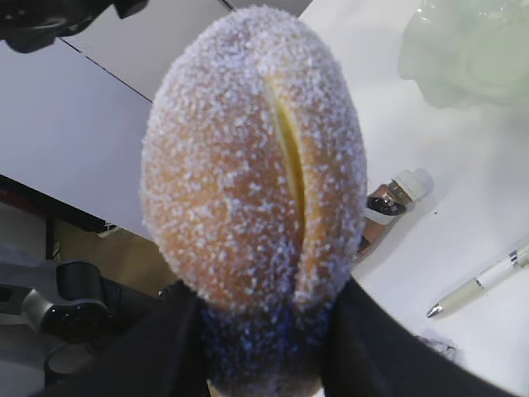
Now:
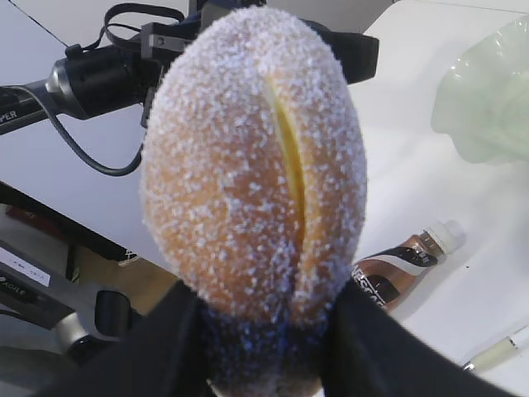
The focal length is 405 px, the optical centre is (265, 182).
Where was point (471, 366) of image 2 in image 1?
[439, 308]
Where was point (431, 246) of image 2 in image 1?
[399, 195]
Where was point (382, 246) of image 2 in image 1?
hidden
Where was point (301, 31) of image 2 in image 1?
moved
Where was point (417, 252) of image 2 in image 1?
[386, 202]
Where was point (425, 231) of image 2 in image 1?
[393, 181]
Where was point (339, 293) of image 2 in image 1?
on the gripper
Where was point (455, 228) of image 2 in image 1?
[422, 176]
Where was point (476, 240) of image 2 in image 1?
[443, 186]
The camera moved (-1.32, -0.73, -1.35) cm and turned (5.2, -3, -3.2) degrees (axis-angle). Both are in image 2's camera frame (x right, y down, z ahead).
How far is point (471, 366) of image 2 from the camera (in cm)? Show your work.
Match in image 1: (439, 308)
Lens distortion: small
With the camera's turn undone = (439, 308) rotated by (-5.2, 3, 3.2) degrees = (463, 364)
Shift in x = 463 - 471 = -8 px, too small to triangulate
Depth ≈ 36.2 cm
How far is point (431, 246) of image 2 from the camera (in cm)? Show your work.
Match in image 1: (399, 195)
Lens distortion: small
With the camera's turn undone = (399, 195) rotated by (-5.2, 3, 3.2) degrees = (422, 241)
Shift in x = 422 - 431 = -9 px, too small to triangulate
Depth ≈ 42.6 cm
